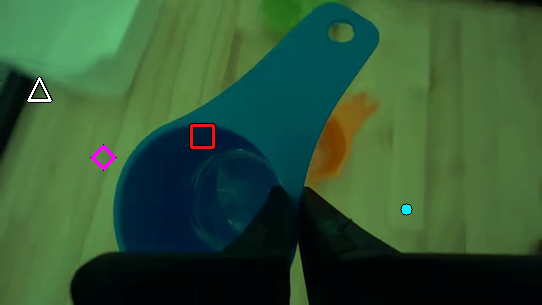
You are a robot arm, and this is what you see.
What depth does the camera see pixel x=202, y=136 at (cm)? Approx. 12.1 cm
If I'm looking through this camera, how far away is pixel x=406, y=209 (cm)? Approx. 32.8 cm
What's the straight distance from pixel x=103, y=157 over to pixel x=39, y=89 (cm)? Approx. 13.6 cm
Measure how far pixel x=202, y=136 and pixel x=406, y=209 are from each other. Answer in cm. Approx. 29.2 cm
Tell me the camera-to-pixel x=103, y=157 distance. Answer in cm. Approx. 33.8 cm
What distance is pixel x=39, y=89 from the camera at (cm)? Approx. 36.0 cm
